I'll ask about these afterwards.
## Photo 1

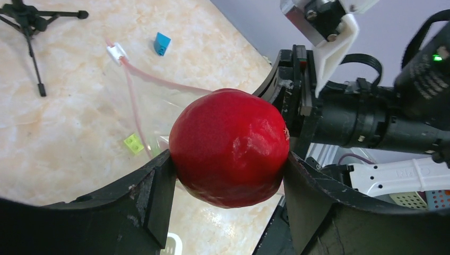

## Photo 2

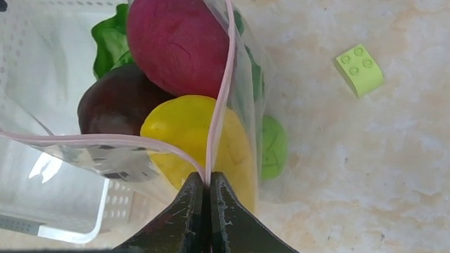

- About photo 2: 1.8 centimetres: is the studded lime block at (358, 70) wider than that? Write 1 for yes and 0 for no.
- 1
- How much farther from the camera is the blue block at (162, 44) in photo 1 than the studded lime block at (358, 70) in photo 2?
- 10.9 centimetres
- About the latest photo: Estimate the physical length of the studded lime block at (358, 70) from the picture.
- Around 5.0 centimetres
